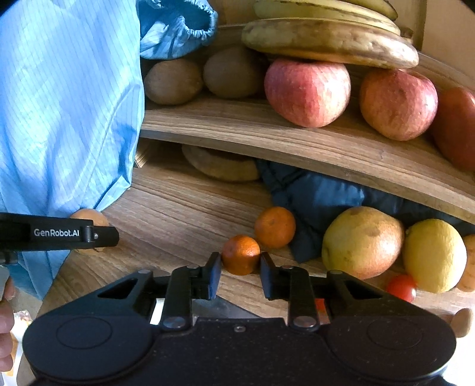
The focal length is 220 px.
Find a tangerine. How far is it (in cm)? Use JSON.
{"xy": [274, 227], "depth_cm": 16.2}
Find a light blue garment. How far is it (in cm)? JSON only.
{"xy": [71, 87], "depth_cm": 13.4}
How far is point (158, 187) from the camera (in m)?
0.229
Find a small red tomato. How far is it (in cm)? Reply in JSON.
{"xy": [403, 286], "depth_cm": 12.0}
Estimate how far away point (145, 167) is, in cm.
25.2
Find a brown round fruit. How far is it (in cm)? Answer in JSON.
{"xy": [241, 251], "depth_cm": 12.5}
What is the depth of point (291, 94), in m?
0.124
